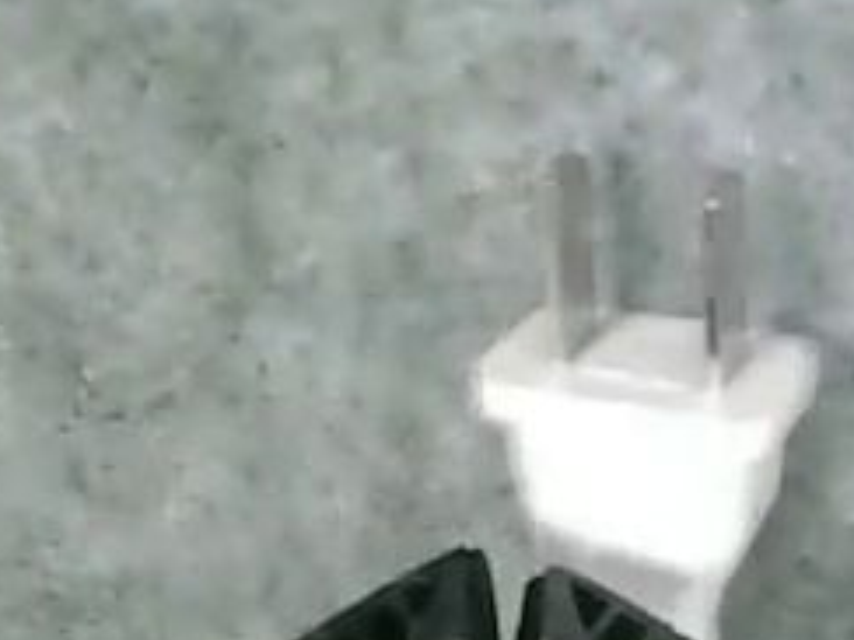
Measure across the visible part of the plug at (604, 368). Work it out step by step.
Actual size ~ 2.5 cm
Opposite edges: (504, 334), (788, 433)
Size in the image = sqrt((788 - 504)**2 + (433 - 334)**2) = 301 px
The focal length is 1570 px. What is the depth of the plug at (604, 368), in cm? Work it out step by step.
Depth = focal length * actual size / size in the image = 1570 * 2.5 / 301 = 13.0 cm
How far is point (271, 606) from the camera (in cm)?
15.0
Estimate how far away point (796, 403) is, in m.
0.127
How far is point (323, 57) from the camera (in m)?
0.124
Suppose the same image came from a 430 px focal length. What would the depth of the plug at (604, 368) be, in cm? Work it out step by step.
Depth = focal length * actual size / size in the image = 430 * 2.5 / 301 = 3.6 cm
